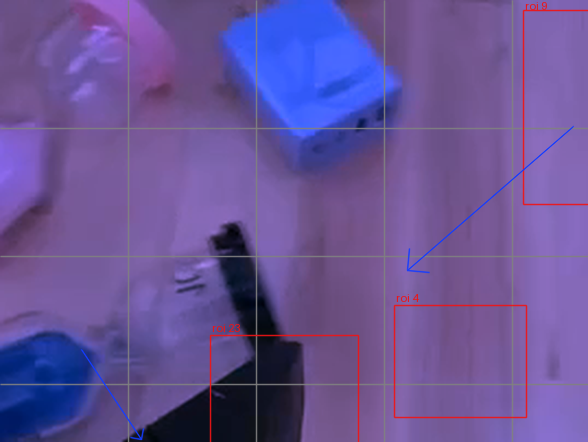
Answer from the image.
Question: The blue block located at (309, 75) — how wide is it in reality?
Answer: 48 mm.

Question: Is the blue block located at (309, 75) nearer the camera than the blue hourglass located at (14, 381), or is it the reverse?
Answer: The blue hourglass.

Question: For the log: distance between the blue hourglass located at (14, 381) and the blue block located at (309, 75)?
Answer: 137 mm.

